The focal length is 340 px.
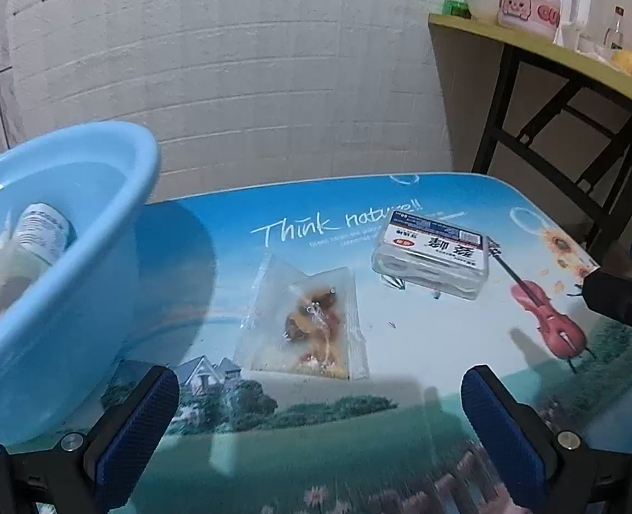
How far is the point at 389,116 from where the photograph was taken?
73.2 cm

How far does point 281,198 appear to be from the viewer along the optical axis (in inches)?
11.84

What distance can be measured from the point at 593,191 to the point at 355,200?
54.0 cm

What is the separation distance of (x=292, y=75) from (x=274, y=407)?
0.648m

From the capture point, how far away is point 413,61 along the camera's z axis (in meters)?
0.648

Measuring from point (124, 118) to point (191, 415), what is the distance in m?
0.663

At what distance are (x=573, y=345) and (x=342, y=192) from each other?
0.783 feet

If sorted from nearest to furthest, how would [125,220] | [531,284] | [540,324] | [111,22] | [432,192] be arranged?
[125,220]
[540,324]
[531,284]
[432,192]
[111,22]

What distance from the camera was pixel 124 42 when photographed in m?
0.478

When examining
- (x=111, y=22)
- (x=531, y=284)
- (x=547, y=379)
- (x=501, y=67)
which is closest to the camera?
(x=547, y=379)

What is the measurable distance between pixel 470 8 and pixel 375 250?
2.054 ft

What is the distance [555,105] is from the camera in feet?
1.798

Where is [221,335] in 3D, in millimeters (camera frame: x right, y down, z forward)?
(-54, 44, 185)

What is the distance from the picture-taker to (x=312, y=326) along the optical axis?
0.587ft

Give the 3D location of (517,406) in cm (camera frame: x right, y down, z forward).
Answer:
(5.6, 4.1, 7.5)

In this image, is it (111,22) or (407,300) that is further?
(111,22)

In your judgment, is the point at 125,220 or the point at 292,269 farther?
the point at 292,269

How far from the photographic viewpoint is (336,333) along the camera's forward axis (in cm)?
17.9

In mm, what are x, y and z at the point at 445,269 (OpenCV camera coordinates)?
(84, 8, 209)

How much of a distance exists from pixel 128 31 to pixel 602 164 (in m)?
0.915

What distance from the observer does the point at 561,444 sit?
55 mm

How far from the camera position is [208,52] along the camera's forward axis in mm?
547

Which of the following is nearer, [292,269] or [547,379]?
[547,379]
